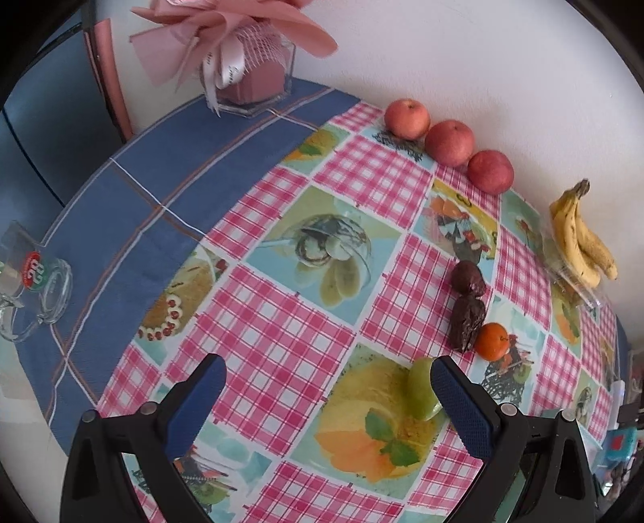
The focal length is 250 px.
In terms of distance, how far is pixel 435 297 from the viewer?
0.757 feet

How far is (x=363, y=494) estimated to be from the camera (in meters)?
0.152

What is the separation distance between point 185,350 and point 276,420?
96mm

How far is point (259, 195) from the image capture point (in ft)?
0.816

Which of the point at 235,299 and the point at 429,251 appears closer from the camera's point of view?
the point at 235,299

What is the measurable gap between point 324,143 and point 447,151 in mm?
177

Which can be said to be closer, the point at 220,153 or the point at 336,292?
the point at 336,292

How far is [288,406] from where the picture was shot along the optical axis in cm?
17.7

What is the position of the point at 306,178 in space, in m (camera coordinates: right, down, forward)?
(-0.023, -0.120, 0.264)

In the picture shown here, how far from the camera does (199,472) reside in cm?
14.1

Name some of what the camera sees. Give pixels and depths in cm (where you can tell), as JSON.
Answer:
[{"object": "green fruit", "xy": [420, 389], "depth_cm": 16.8}, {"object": "dark fruits", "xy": [466, 319], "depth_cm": 19.8}, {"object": "pink gift box", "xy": [249, 77], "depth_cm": 25.1}, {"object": "glass mug", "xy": [31, 289]}]

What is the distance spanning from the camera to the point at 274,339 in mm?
197

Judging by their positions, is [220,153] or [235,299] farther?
[220,153]

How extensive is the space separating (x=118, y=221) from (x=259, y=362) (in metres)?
0.243

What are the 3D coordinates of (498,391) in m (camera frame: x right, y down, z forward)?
(0.187, 0.117, 0.201)

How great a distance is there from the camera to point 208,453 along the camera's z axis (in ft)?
0.494

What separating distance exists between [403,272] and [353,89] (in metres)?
0.381

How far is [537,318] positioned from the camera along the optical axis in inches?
9.26
